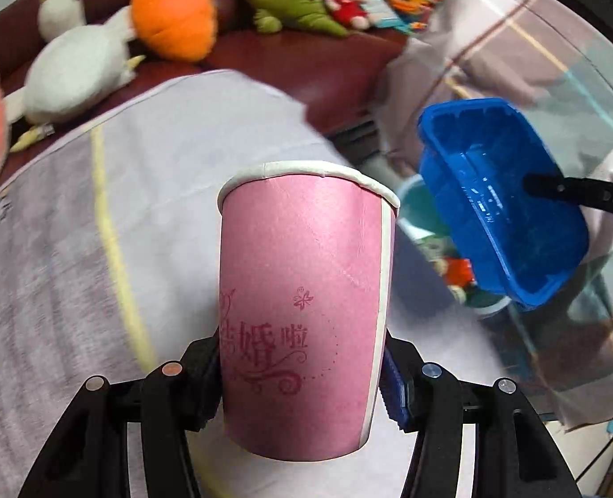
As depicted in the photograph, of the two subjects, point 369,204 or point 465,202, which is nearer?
point 369,204

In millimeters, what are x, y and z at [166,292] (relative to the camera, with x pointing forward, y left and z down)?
(201, 115, 36)

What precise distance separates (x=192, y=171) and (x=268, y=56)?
0.51 metres

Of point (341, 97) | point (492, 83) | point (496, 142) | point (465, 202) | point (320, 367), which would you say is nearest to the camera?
point (320, 367)

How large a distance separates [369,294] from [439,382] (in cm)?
3.5

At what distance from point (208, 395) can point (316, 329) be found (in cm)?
4.1

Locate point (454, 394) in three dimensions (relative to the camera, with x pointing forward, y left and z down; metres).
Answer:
(0.061, -0.042, 0.041)

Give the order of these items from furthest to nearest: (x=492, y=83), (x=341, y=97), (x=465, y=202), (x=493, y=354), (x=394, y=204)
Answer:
(x=341, y=97) > (x=492, y=83) > (x=493, y=354) > (x=465, y=202) > (x=394, y=204)

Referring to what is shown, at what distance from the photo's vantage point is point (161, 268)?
21.0cm

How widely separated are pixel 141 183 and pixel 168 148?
5.7 cm

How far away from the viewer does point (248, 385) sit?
0.07 meters

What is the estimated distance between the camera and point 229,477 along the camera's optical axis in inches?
5.47

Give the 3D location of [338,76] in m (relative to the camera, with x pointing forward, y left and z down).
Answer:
(0.540, -0.077, -0.400)

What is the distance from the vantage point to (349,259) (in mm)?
76

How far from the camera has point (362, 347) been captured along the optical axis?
0.248ft

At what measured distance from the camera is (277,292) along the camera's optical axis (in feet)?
0.24

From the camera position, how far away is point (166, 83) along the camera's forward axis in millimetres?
334

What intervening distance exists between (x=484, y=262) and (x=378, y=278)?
9.9 centimetres

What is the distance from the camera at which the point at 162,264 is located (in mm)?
211

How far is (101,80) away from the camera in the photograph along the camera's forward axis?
33.3cm

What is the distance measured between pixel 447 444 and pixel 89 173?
0.39m

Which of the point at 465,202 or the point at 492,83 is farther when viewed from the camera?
the point at 492,83

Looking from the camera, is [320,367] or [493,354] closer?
[320,367]
